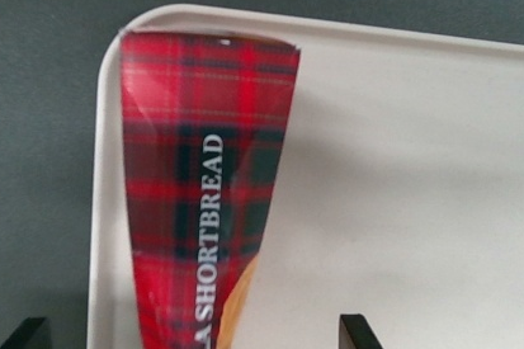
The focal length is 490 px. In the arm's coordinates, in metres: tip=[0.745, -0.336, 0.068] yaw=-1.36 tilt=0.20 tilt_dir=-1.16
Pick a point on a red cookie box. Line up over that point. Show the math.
Red cookie box: at (201, 234)
Spot straight below the gripper: (191, 320)
Error right in the image ≈ -0.004 m
Error up in the image ≈ 0.044 m
Image right, in the arm's axes = (cos(yaw), sin(yaw)) = (cos(-1.36), sin(-1.36)) = (0.209, -0.978)
Image up, in the arm's axes = (-sin(yaw), cos(yaw)) = (0.978, 0.209)
Move = error right · image right + error up · image up = -0.004 · (0.209, -0.978) + 0.044 · (0.978, 0.209) = (0.042, 0.013) m
Goal = tip + move = (0.745, -0.336) + (0.042, 0.013) = (0.787, -0.323) m
Length of the move = √(0.042² + 0.013²) = 0.044 m
Already lined up (within 0.02 m)? 0.044 ≥ 0.02, so no
